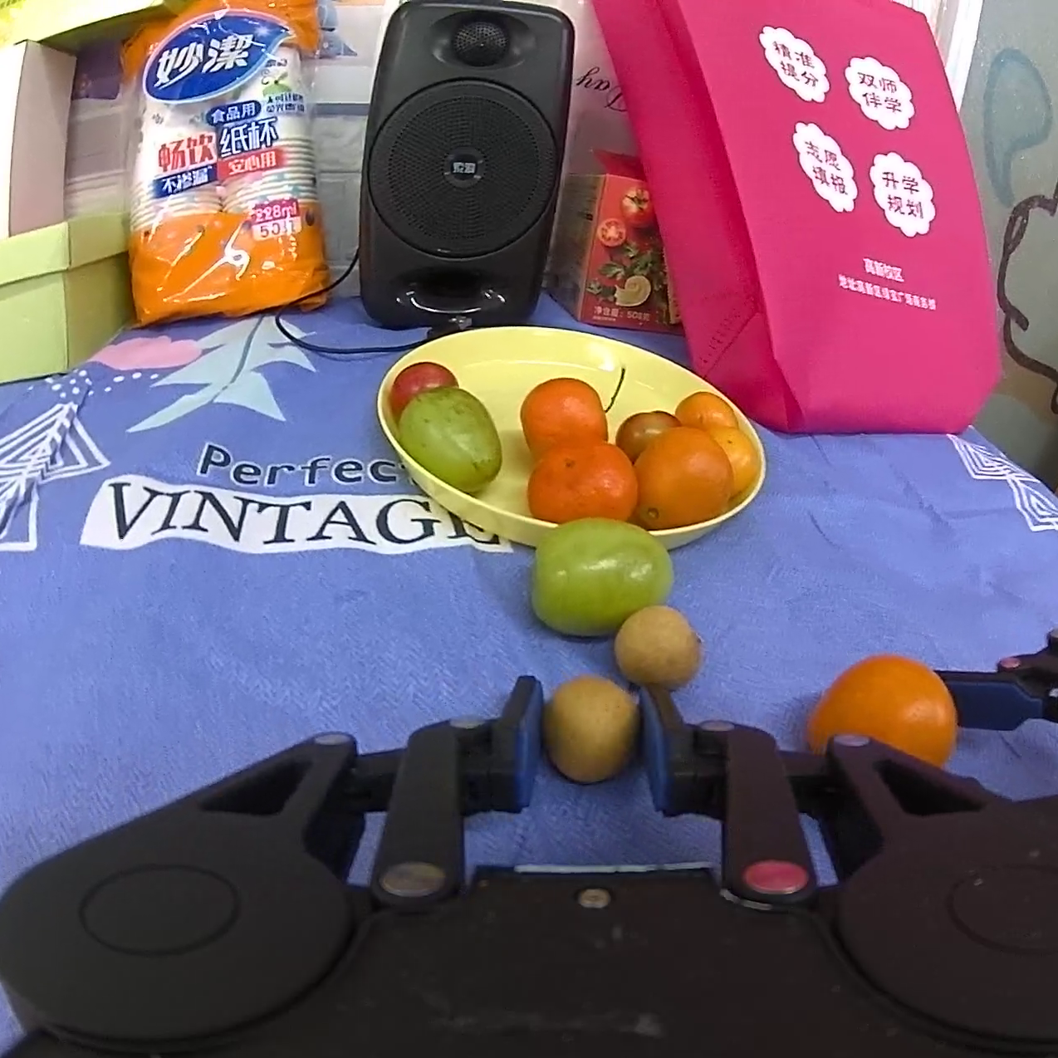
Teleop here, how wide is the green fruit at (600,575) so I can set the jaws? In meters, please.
0.044 m
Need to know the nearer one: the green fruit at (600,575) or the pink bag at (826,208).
the green fruit
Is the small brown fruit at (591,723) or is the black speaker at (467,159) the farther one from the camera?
the black speaker
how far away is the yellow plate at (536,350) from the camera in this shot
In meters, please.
0.348 m
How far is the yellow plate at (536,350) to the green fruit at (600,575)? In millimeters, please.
210 mm
